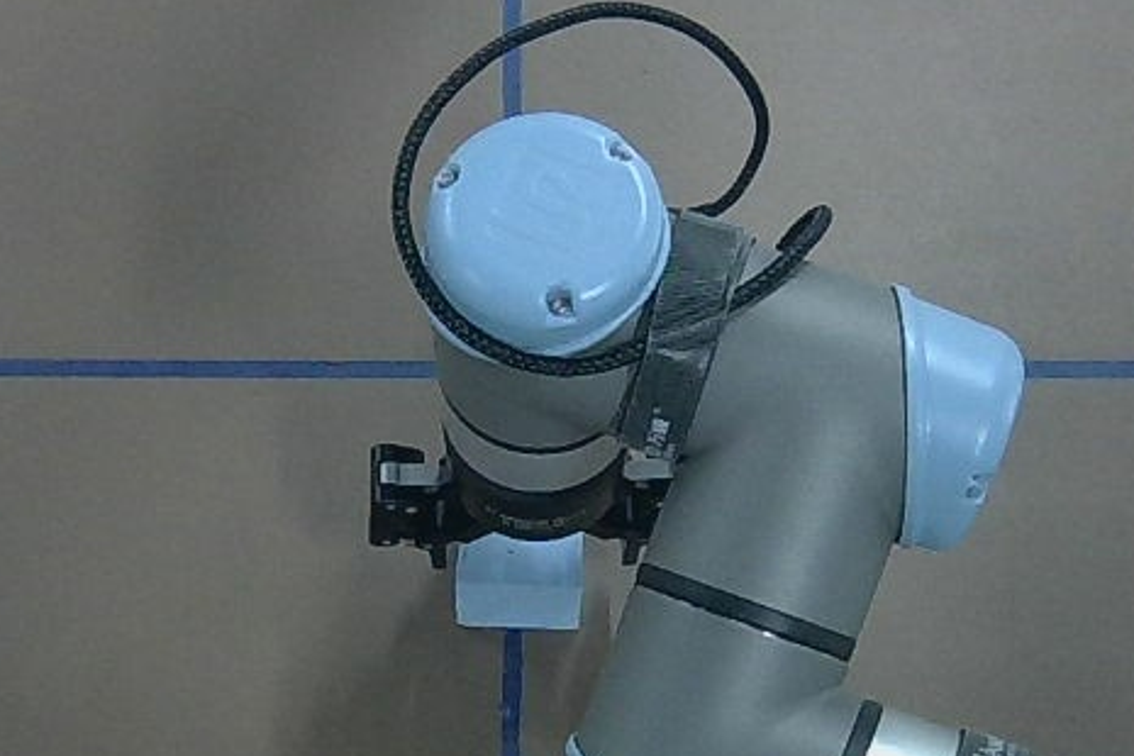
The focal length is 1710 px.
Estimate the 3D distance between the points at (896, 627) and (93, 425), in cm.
42.4
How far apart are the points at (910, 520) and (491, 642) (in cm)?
34.4
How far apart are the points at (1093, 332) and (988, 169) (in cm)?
11.2
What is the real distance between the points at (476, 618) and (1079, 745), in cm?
30.0
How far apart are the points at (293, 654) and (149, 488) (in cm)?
11.8
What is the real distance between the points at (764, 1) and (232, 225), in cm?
33.2
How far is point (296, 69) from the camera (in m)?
0.967
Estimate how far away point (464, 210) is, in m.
0.515
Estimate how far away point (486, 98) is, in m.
0.961
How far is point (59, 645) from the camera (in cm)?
84.6
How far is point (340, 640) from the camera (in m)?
0.847
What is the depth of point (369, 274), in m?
0.919
